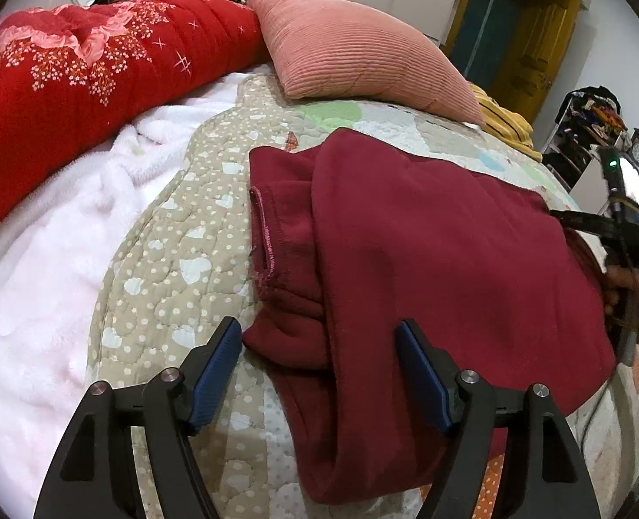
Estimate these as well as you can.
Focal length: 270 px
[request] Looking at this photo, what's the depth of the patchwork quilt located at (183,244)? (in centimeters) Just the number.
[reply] 14.2
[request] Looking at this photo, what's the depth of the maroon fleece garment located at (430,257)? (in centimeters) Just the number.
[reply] 13.2
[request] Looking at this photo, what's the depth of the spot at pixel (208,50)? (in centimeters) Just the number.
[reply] 27.1
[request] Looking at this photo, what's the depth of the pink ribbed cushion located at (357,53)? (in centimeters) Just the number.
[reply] 26.6
